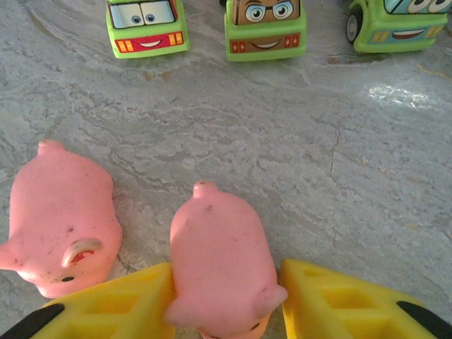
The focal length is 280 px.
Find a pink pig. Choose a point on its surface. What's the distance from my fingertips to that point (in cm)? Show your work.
Where the fingertips would meet: pixel (230, 274), depth: about 9.3 cm
Pink pig: pixel (220, 265), depth: about 7.4 cm
Ahead = object depth - fingertip depth = 7.4 - 9.3 = -1.9 cm
Right of the fingertips: about -0.3 cm
Down from the fingertips: about -1.0 cm
Distance = sqrt(ahead^2 + right^2 + down^2) = sqrt((-1.9)^2 + (-0.3)^2 + (-1.0)^2) = 2.2 cm
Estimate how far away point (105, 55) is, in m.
0.117
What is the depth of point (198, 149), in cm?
10.6
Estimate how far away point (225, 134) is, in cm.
10.7
